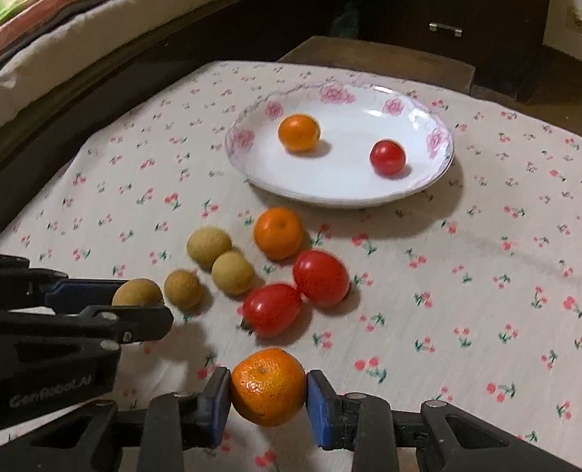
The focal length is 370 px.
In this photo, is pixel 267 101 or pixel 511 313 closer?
pixel 511 313

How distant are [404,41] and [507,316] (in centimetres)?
100.0

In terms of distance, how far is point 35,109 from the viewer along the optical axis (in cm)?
32.4

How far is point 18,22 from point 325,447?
1.564 ft

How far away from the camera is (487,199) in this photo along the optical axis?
0.273 metres

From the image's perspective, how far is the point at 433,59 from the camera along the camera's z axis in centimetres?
49.3

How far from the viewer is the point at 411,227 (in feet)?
0.846

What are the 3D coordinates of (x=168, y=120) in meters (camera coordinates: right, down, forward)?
(-0.137, -0.137, 0.395)

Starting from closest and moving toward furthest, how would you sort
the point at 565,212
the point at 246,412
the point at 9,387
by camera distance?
the point at 9,387, the point at 246,412, the point at 565,212

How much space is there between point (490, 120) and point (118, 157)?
398 millimetres

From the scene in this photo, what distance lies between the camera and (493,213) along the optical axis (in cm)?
26.2

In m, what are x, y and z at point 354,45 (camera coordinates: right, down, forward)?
(0.106, -0.312, 0.536)

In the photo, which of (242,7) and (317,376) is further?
(242,7)

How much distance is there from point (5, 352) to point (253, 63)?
0.494 meters

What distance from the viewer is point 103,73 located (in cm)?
39.3

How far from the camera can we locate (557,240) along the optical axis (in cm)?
23.8

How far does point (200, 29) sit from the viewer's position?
1.629 ft

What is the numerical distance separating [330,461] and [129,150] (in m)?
0.345

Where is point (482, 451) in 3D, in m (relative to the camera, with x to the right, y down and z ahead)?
(0.040, 0.042, 0.058)

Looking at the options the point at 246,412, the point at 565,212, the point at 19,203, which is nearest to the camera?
the point at 246,412

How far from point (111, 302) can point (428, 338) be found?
18.5cm

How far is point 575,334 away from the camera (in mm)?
187

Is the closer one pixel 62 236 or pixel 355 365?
pixel 355 365
